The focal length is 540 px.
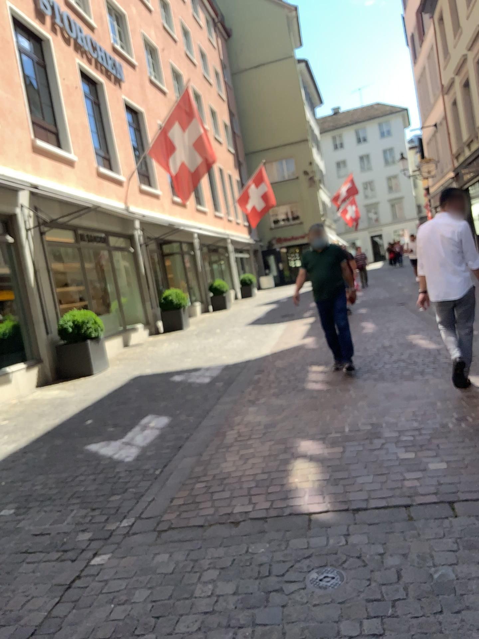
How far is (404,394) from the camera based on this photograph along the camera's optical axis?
462cm

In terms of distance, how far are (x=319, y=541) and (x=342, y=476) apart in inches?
28.4

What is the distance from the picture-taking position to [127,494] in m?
3.53

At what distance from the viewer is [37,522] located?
11.0ft

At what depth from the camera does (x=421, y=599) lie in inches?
78.2

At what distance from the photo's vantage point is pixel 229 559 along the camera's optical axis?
2.50 meters

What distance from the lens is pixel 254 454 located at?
3.87m

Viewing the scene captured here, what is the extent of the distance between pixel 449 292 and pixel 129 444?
2971 mm

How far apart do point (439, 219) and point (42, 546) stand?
148 inches

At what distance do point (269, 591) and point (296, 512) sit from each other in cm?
71

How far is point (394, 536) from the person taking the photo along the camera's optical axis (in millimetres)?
2443

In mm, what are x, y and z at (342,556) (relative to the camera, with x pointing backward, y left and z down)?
(-2352, -441, 1039)

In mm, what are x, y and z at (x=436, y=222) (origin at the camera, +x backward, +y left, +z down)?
(-4539, -1647, -801)

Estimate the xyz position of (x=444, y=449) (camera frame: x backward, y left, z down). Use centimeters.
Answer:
(-334, -126, 81)

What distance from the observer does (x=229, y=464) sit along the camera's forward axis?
376 centimetres

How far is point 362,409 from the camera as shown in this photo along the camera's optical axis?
4418 millimetres

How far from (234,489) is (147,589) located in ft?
3.32
